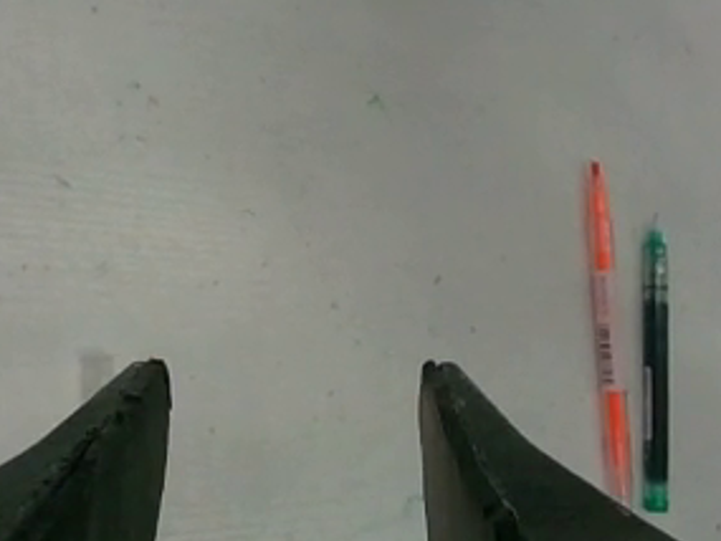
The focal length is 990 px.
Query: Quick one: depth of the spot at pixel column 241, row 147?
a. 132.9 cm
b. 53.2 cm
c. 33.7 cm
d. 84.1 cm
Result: c.
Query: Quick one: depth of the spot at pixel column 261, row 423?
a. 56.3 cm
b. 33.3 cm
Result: b.
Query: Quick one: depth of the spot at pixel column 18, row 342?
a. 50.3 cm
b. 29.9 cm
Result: b.
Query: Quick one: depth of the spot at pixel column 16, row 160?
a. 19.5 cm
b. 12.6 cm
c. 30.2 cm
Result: c.
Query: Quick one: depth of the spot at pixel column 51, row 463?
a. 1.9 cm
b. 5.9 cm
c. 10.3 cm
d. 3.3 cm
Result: c.
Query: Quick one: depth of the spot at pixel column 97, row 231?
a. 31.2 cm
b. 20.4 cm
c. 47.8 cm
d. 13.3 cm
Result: a.
